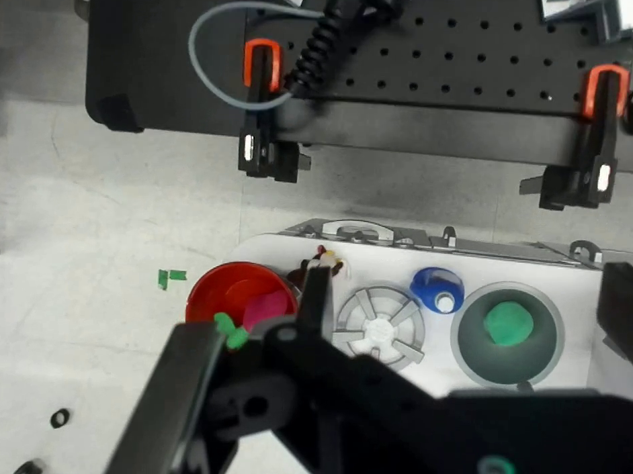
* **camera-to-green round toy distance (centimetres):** 74.5
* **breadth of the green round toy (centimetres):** 6.7
